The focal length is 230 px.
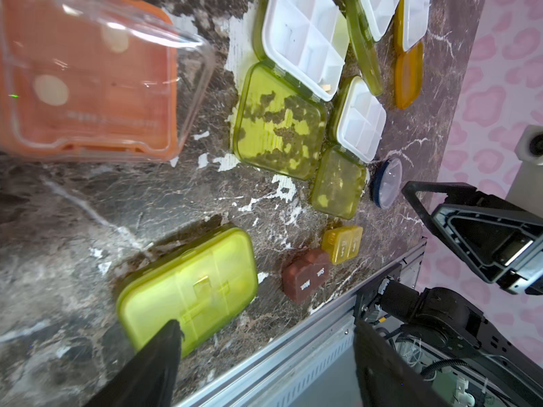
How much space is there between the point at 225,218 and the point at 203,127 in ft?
0.220

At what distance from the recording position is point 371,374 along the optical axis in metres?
0.084

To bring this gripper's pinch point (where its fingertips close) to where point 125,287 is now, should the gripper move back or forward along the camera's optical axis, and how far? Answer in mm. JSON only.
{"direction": "forward", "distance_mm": 39}

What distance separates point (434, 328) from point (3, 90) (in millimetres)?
523

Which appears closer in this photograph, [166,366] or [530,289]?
[166,366]

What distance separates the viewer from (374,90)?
0.771ft

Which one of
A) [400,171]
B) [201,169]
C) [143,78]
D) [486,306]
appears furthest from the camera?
[486,306]

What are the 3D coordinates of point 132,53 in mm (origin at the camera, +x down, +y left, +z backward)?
(-69, 68, -110)

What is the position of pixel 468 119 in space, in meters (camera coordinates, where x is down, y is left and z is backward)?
(-0.209, -0.523, -0.618)

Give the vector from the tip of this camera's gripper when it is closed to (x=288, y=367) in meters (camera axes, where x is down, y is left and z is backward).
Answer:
(0.159, -0.025, -0.217)

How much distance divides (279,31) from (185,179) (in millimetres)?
115

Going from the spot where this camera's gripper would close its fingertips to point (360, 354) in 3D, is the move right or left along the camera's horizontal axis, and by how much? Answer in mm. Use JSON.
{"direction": "right", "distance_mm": 38}

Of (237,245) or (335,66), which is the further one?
(335,66)

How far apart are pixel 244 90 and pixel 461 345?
1.509 ft

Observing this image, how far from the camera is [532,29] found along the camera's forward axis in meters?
0.526

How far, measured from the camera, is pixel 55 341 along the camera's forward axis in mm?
126

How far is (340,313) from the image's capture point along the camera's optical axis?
15.50 inches

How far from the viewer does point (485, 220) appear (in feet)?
0.675

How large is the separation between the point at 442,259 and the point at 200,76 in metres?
0.809

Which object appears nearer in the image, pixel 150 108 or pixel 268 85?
pixel 150 108

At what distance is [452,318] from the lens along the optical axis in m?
0.371

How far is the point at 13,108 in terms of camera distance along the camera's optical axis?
0.277 feet

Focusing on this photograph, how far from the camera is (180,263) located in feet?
0.486

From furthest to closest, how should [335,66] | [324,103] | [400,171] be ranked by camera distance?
[400,171] > [324,103] > [335,66]

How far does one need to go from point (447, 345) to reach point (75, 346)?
0.482 meters

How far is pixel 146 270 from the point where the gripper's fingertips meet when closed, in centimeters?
9.6

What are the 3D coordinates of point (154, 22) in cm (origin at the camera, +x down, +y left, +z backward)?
(-8.4, 5.8, -11.1)
